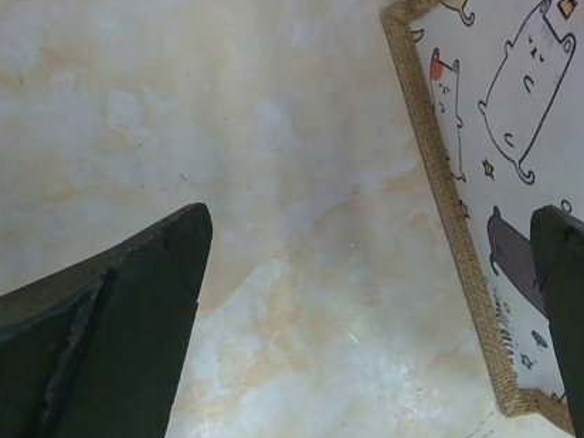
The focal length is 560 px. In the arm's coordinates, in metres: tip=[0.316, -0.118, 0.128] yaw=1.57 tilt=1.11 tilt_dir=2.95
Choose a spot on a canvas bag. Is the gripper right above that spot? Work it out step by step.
Canvas bag: pixel (535, 50)
Spot straight below the gripper: (286, 239)
Offset right in the picture ≈ 0.064 m
Offset up in the picture ≈ 0.061 m
Picture right, in the arm's axes = (cos(yaw), sin(yaw)) = (cos(1.57), sin(1.57)) = (0.001, 1.000)
Picture up, in the arm's axes = (-sin(yaw), cos(yaw)) = (-1.000, 0.001)
Move = offset right × picture right + offset up × picture up = 0.064 × (0.001, 1.000) + 0.061 × (-1.000, 0.001) = (-0.061, 0.064) m
Goal = tip + move = (0.316, -0.118) + (-0.061, 0.064) = (0.255, -0.054) m
Length of the move = √((-0.061)² + 0.064²) = 0.088 m
Lined up (within 0.02 m)? 0.088 ≥ 0.02, so no
